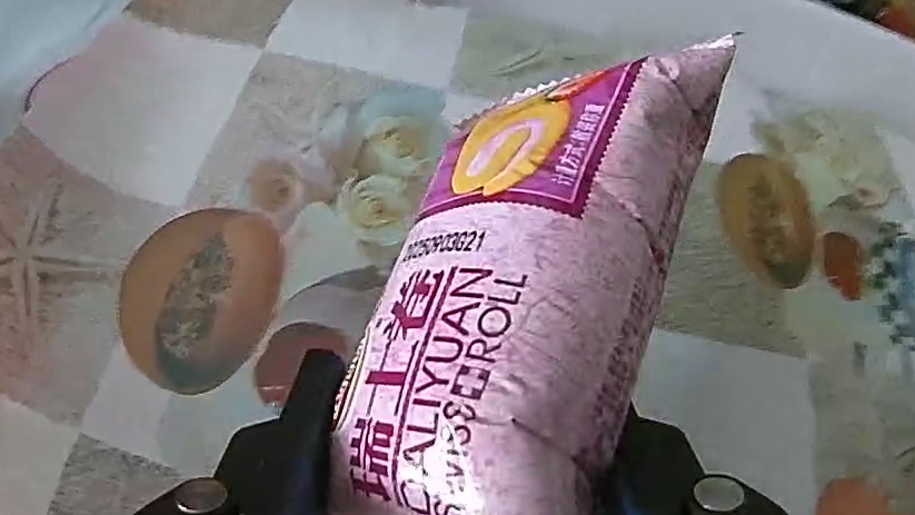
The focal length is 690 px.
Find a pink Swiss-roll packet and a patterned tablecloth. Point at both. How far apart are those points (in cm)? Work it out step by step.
Pink Swiss-roll packet: at (530, 317), depth: about 8.7 cm
Patterned tablecloth: at (99, 207), depth: about 17.3 cm
Offset in the image plane: about 10.9 cm
Depth offset = 17.3 - 8.7 = 8.6 cm
Distance = sqrt(offset in the image plane^2 + depth offset^2) = sqrt(10.9^2 + 8.6^2) = 13.9 cm
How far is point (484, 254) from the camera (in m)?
0.10
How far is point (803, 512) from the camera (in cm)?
14.9
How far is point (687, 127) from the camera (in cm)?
10.6
